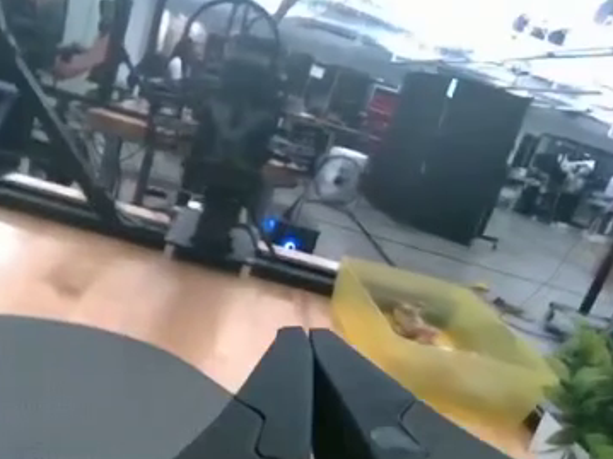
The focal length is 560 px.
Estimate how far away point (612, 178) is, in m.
4.472
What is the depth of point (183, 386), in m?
0.453
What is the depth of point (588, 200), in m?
4.594
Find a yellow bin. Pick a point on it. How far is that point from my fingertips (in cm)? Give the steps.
Where the fingertips would meet: at (313, 363), depth: about 10.9 cm
Yellow bin: at (484, 379), depth: about 53.3 cm
Forward = object depth - fingertip depth = 53.3 - 10.9 = 42.4 cm
Right of the fingertips: about 20.6 cm
Down from the fingertips: about 8.9 cm
Distance = sqrt(forward^2 + right^2 + down^2) = sqrt(42.4^2 + 20.6^2 + 8.9^2) = 48.0 cm
